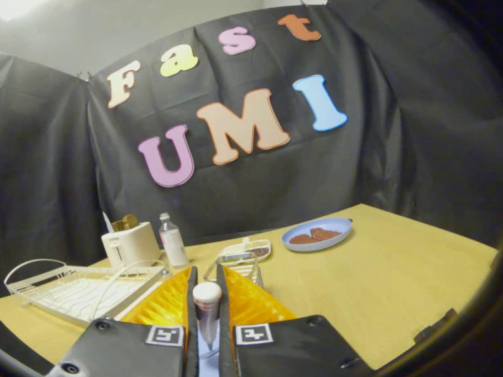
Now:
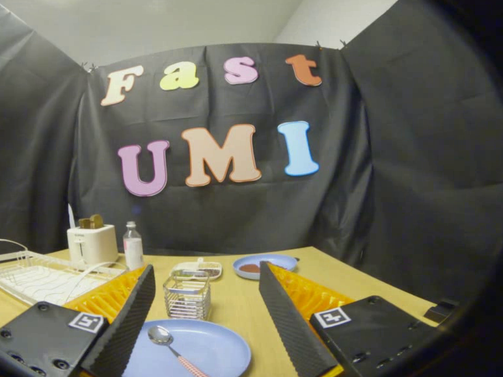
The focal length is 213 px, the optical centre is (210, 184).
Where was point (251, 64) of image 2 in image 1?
[245, 32]
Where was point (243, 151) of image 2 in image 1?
[265, 117]
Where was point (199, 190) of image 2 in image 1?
[229, 166]
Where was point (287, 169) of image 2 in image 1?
[315, 126]
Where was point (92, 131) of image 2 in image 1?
[107, 134]
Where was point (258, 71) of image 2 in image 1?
[255, 37]
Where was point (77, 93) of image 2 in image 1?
[82, 102]
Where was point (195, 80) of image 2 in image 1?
[194, 59]
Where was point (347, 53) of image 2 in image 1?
[332, 6]
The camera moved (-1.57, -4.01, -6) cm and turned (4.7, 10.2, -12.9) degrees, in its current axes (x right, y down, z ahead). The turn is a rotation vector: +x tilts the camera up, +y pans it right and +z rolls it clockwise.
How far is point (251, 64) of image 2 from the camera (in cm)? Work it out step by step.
In image 1: (245, 32)
Lens distortion: too large to triangulate
Depth by eye ~ 106.6 cm
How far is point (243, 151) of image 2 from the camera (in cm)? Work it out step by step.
In image 1: (265, 117)
Lens distortion: too large to triangulate
Depth by eye ~ 101.1 cm
